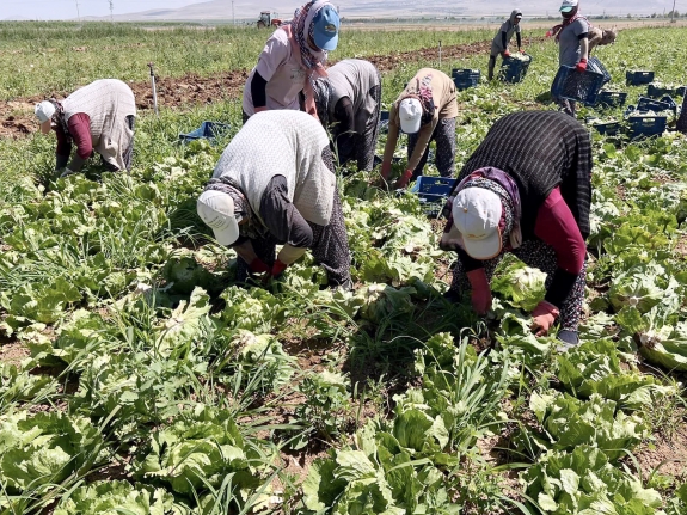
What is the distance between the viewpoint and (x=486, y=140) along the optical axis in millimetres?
2712

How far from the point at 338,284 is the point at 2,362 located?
178cm

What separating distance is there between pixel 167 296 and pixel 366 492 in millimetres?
1852

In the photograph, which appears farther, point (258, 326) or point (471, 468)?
point (258, 326)

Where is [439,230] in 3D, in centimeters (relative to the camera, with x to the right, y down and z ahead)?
(73, -21, 445)

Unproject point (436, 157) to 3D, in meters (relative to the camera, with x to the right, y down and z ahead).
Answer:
(0.80, -0.86, 5.04)

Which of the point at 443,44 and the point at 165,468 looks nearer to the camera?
the point at 165,468

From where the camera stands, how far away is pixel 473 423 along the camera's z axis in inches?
93.8

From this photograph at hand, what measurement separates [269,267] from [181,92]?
8.06 m

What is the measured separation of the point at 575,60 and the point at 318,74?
4365 mm

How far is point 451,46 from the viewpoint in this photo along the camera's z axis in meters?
20.6

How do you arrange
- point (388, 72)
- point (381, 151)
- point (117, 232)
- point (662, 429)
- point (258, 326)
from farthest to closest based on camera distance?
point (388, 72)
point (381, 151)
point (117, 232)
point (258, 326)
point (662, 429)

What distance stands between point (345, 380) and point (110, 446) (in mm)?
1010

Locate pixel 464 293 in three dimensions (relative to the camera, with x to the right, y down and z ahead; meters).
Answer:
(0.63, 0.19, 3.08)

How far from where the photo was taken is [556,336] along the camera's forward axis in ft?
9.20

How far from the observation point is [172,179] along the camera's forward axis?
5008mm

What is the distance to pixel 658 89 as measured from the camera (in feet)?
29.0

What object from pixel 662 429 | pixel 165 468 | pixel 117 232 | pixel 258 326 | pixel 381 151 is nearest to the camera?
pixel 165 468

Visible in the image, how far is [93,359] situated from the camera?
2.70m

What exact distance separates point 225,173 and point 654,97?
27.5ft

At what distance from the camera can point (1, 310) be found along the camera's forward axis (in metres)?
3.44

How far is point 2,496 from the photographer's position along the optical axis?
6.54 feet

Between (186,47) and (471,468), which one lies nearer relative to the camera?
(471,468)
